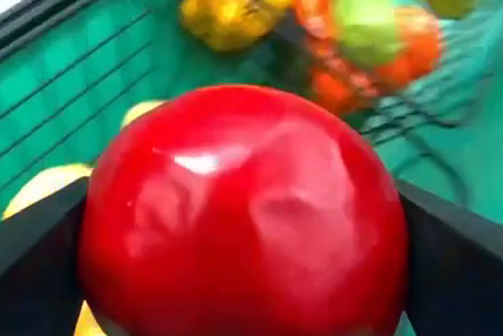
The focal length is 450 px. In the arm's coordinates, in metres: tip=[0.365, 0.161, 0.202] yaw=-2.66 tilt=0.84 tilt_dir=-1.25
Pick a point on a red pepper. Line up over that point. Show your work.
Red pepper: pixel (243, 262)
Spot straight below the gripper: (240, 200)
Offset right in the picture ≈ -0.008 m
Offset up in the picture ≈ -0.020 m
Picture right, in the arm's axes = (cos(yaw), sin(yaw)) = (cos(-2.66), sin(-2.66)) = (-0.886, -0.463)
Picture up, in the arm's axes = (-sin(yaw), cos(yaw)) = (0.463, -0.886)
Move = offset right × picture right + offset up × picture up = -0.008 × (-0.886, -0.463) + (-0.020) × (0.463, -0.886) = (-0.002, 0.021) m
Target = tip + move = (0.365, 0.161) + (-0.002, 0.021) = (0.363, 0.182) m
Distance to move = √((-0.002)² + 0.021²) = 0.021 m
Already lined up (within 0.02 m)? 0.021 ≥ 0.02, so no
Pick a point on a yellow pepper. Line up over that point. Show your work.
Yellow pepper: pixel (228, 21)
Spot straight below the gripper: (240, 200)
Offset right in the picture ≈ 0.040 m (measured in the arm's xy plane; from this camera angle, the point appears left of the landing spot)
Offset up in the picture ≈ 0.193 m
Picture right, in the arm's axes = (cos(yaw), sin(yaw)) = (cos(-2.66), sin(-2.66)) = (-0.886, -0.463)
Picture up, in the arm's axes = (-sin(yaw), cos(yaw)) = (0.463, -0.886)
Move = offset right × picture right + offset up × picture up = 0.040 × (-0.886, -0.463) + 0.193 × (0.463, -0.886) = (0.054, -0.190) m
Target = tip + move = (0.365, 0.161) + (0.054, -0.190) = (0.419, -0.029) m
Distance to move = √(0.054² + (-0.190)²) = 0.198 m
Already lined up (within 0.02 m)? 0.198 ≥ 0.02, so no
